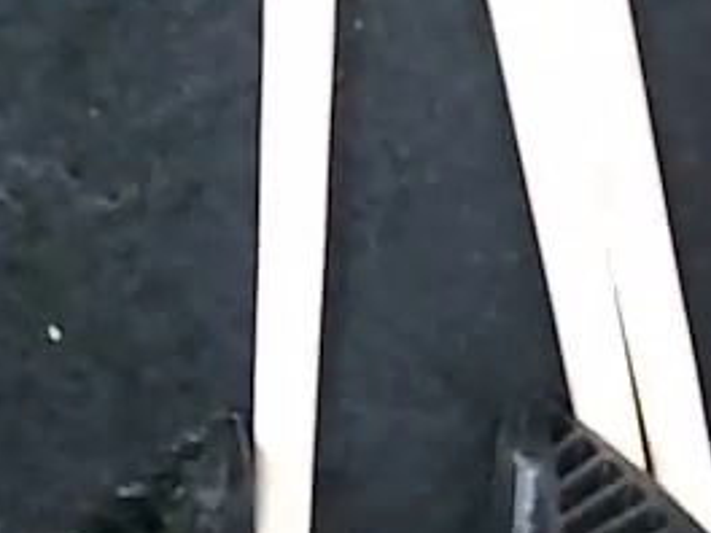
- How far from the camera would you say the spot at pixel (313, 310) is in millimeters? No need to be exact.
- 116 millimetres
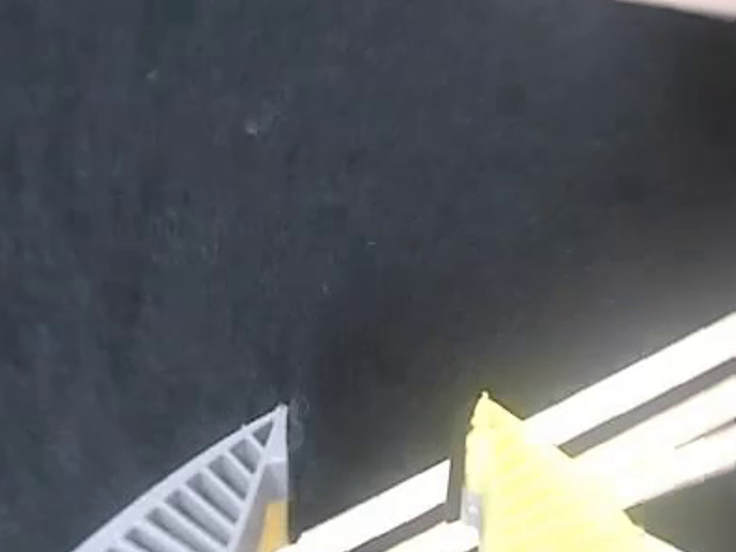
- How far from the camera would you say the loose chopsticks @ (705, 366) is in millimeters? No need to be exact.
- 126 millimetres
